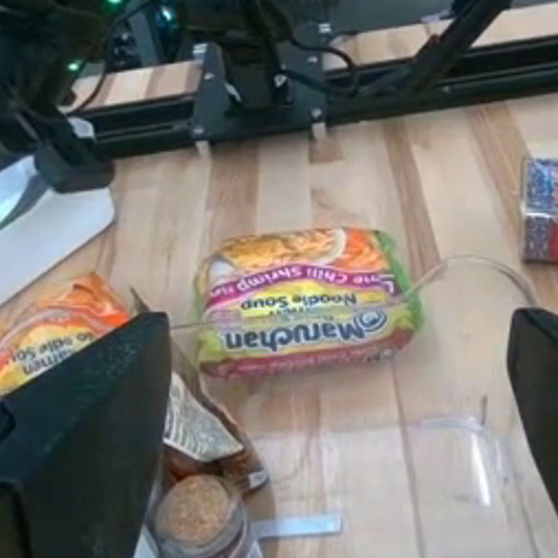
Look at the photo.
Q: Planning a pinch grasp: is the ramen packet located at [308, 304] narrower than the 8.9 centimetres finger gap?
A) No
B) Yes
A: A
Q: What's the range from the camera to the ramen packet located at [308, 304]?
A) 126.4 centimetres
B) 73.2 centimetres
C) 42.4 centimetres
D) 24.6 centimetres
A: C
